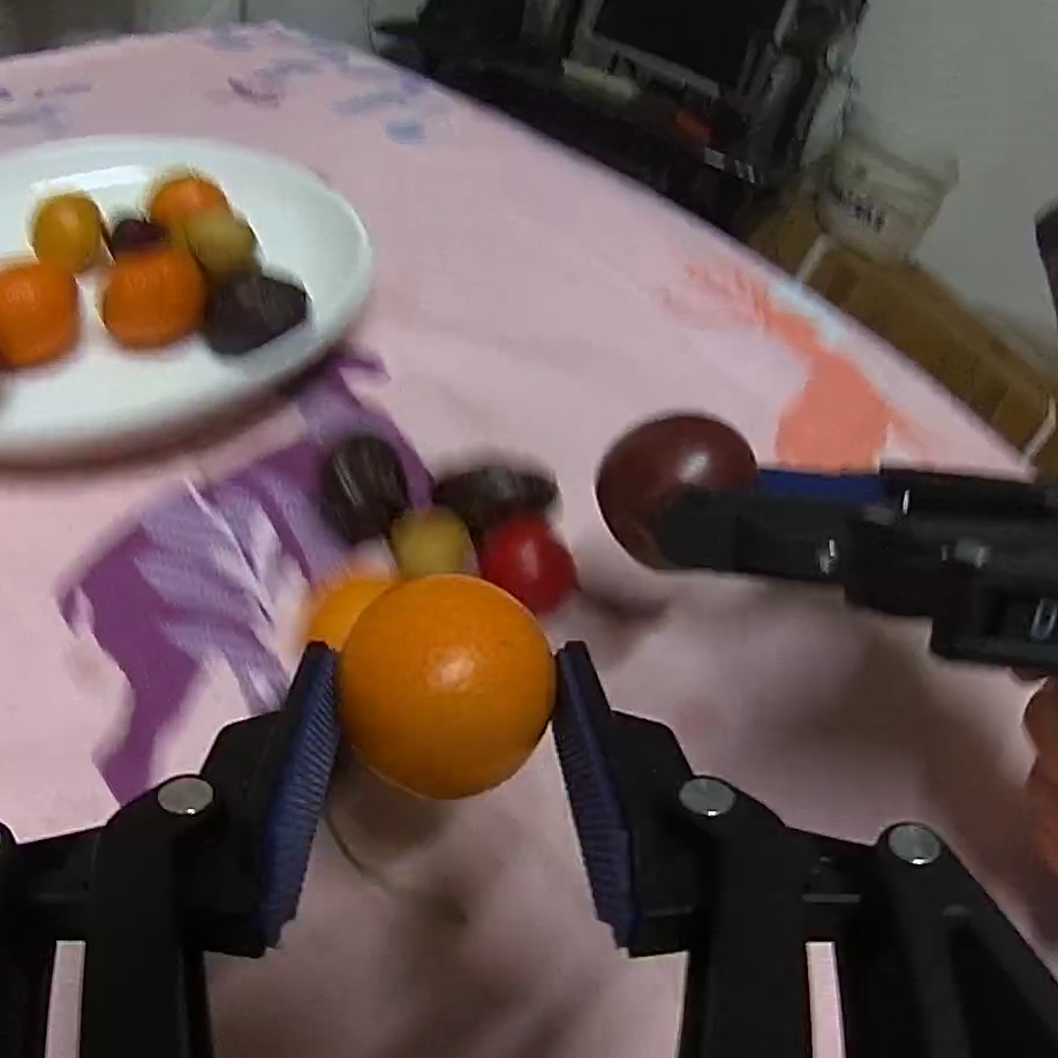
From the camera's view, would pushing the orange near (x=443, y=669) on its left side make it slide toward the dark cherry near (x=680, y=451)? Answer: Yes.
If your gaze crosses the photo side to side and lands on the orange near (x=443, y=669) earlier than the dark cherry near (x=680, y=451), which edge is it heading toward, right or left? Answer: Right.
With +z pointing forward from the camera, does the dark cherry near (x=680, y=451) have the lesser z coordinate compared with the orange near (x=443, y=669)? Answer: No.
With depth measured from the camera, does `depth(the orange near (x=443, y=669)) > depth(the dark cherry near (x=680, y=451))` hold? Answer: No.
